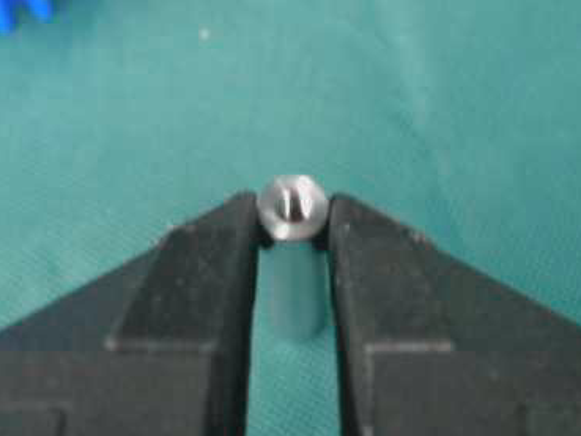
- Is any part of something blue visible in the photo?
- Yes, in a corner.
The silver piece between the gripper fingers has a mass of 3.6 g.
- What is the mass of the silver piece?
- 3.6 g
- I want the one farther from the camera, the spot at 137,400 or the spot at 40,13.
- the spot at 40,13
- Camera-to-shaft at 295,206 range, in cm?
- ~14.7 cm
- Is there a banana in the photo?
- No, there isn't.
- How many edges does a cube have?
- 12 edges
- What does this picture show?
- Two dark gripper fingers are around a small round silver piece above a teal surface, with part of something blue in the top left corner.
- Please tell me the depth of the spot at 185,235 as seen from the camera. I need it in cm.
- ~13.0 cm
